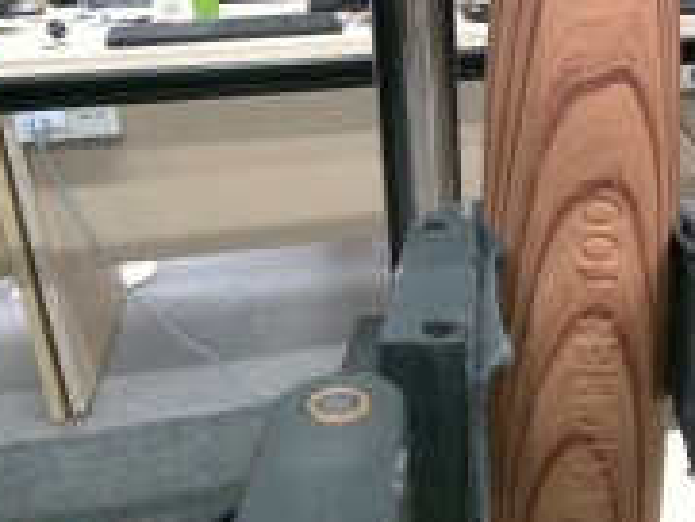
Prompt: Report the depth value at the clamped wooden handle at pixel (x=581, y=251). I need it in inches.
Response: Approximately 3.7 in.

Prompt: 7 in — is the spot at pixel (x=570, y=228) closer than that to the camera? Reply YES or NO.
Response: YES

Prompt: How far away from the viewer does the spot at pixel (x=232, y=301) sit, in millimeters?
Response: 2213 mm or so.

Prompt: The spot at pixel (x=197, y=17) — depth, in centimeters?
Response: 176.4 cm or so.

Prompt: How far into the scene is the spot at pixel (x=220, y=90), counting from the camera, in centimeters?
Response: Close to 110.3 cm.

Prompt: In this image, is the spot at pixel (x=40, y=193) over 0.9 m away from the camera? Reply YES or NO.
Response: YES

